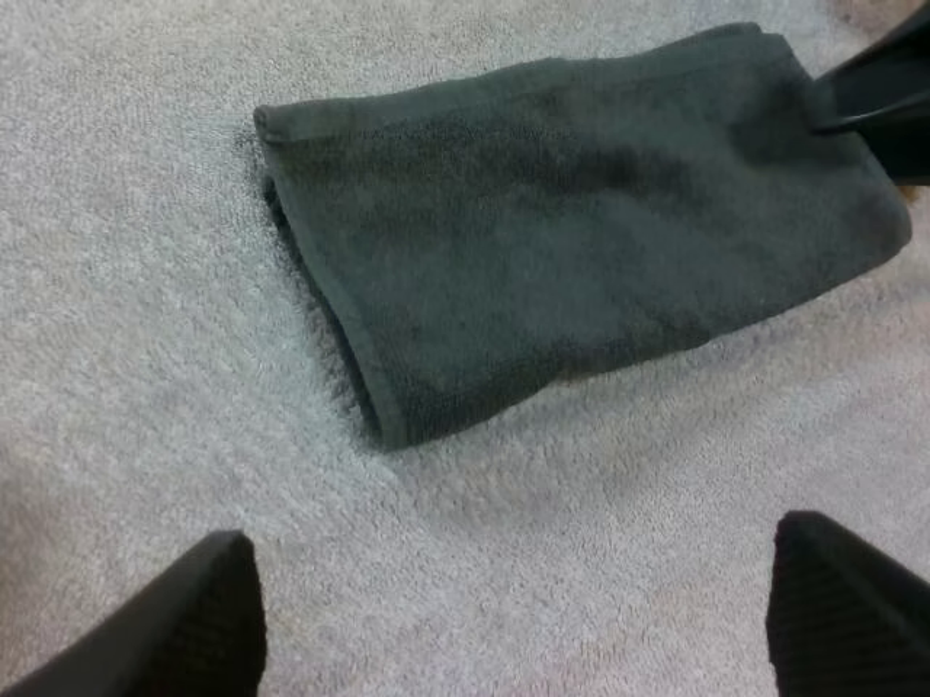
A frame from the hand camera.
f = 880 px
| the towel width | 14.2 cm |
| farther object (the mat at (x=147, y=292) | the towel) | the towel |
